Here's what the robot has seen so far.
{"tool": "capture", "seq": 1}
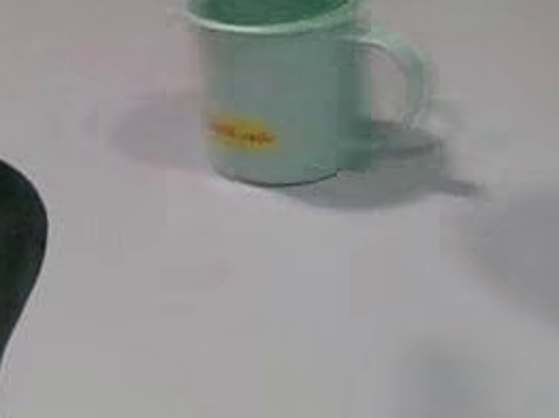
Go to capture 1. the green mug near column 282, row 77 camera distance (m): 0.337
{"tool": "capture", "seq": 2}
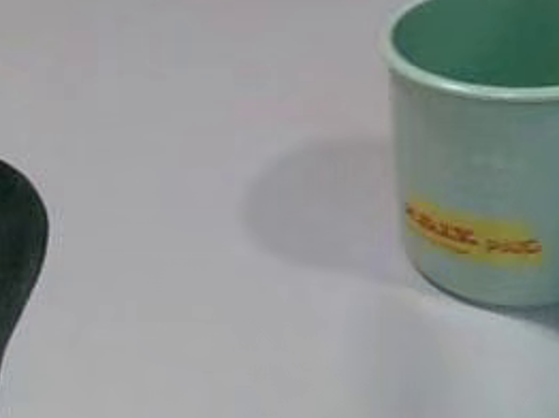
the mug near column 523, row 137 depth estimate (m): 0.230
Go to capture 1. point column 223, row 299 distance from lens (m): 0.316
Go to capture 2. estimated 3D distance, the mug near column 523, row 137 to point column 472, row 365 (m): 0.067
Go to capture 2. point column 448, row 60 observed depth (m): 0.290
